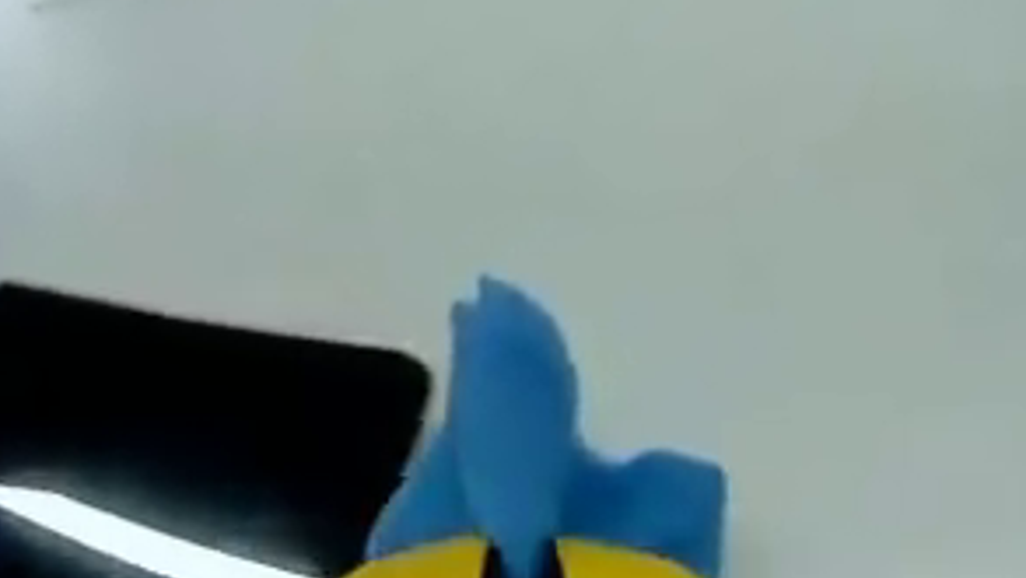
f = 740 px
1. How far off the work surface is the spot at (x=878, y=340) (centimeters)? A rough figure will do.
0cm.
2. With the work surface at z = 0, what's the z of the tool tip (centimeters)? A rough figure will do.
5cm.
